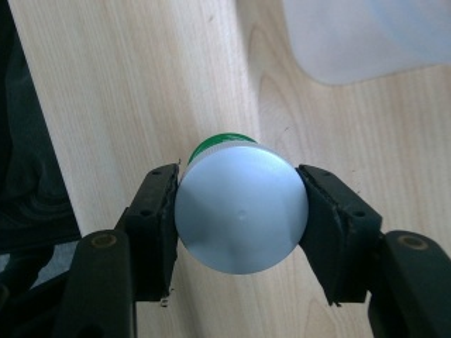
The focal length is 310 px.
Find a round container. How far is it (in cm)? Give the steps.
Pixel: (241, 214)
Edges: (181, 180), (300, 234)
Span in the image = sqrt((300 - 181)**2 + (234 - 180)**2) = 131 px
Physical span ~ 3.9 cm
Distance from the camera = focal length * physical span / span in the image = 310 * 3.9 / 131 = 9.2 cm
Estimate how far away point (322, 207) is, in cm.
8.2
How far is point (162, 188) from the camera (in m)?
0.086
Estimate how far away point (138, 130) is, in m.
0.186
